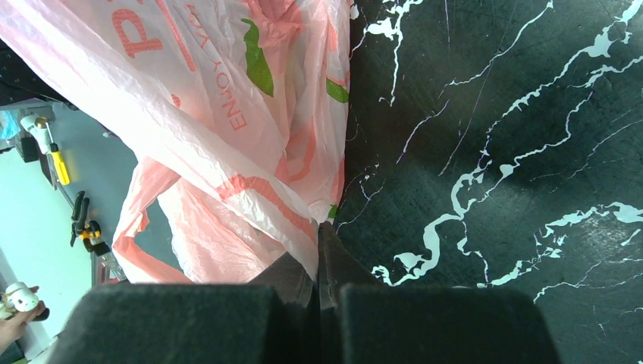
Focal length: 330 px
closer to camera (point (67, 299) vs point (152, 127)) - Point (152, 127)
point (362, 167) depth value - 9.7 inches
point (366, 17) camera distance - 8.2 inches
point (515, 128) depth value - 6.9 inches
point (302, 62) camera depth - 8.8 inches
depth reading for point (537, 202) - 7.1 inches
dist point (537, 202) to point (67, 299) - 97.5 inches
